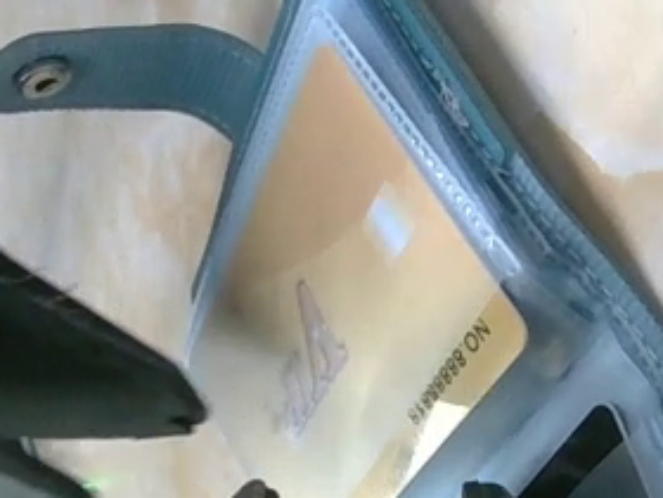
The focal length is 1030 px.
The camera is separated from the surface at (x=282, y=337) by 17.9 centimetres.
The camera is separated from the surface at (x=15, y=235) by 43.9 centimetres.
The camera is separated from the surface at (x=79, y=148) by 33.7 centimetres.
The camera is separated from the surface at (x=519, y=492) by 13.8 centimetres.
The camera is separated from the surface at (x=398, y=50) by 14.5 centimetres.
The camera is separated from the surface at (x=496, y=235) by 12.8 centimetres.
